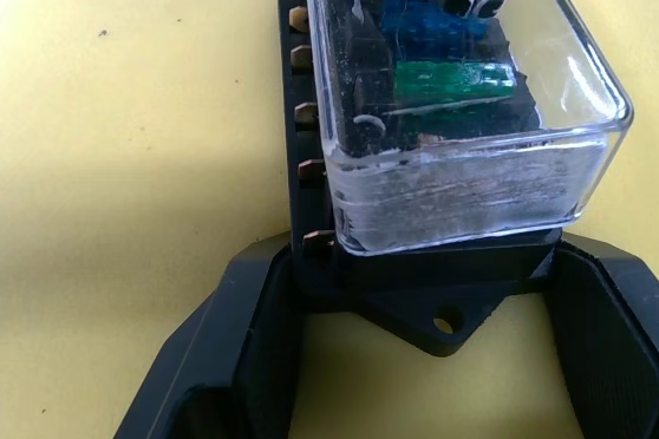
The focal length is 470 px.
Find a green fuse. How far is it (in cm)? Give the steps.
Position in the image: (421, 83)
Edges: (395, 83), (515, 83)
Apparent size = 515 − 395 = 120 px
Physical size ≈ 1.9 cm
Depth = focal length × physical size / apparent size = 470 × 1.9 / 120 = 7.4 cm
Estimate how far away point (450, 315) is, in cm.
8.3
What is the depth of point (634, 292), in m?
0.068
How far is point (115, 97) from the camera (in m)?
0.125
